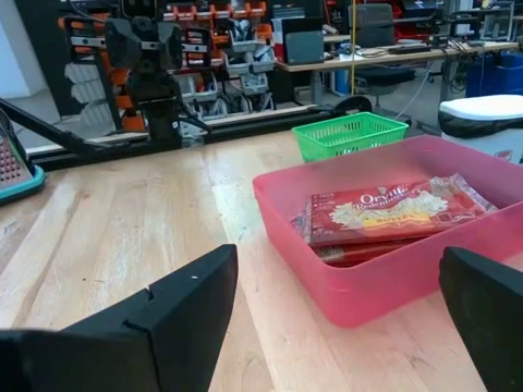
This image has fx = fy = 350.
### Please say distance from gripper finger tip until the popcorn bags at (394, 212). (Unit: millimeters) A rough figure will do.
~243 mm

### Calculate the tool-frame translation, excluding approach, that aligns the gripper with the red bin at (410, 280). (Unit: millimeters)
74 mm right, then 101 mm down

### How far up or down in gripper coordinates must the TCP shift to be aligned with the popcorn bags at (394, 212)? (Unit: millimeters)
76 mm down

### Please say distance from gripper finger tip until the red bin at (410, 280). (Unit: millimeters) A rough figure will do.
~188 mm

